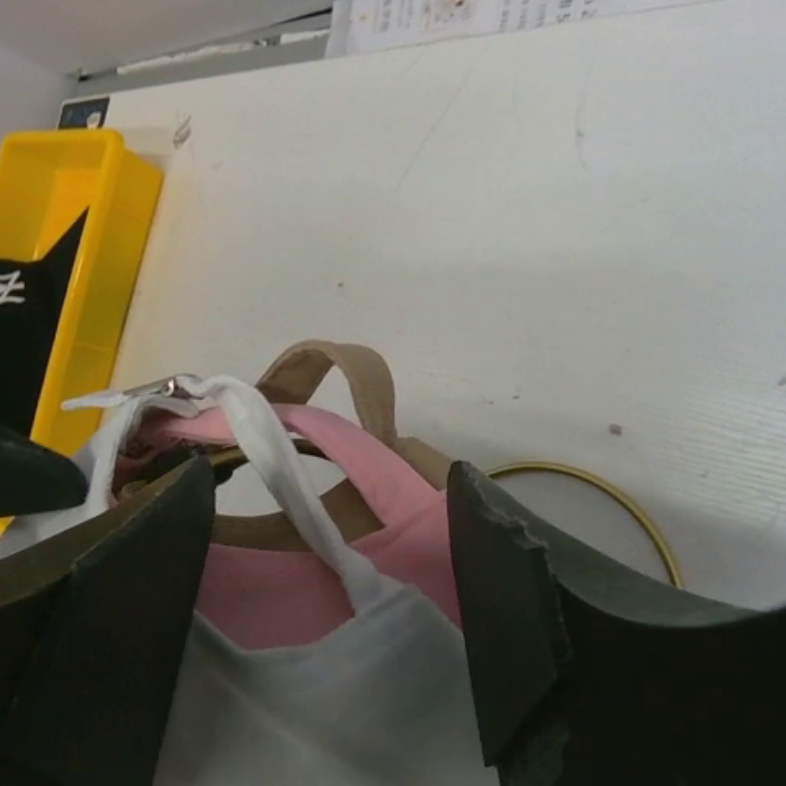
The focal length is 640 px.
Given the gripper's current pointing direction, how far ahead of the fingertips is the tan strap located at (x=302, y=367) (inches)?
2.0in in the pointing direction.
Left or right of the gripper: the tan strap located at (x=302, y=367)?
Easy: left.
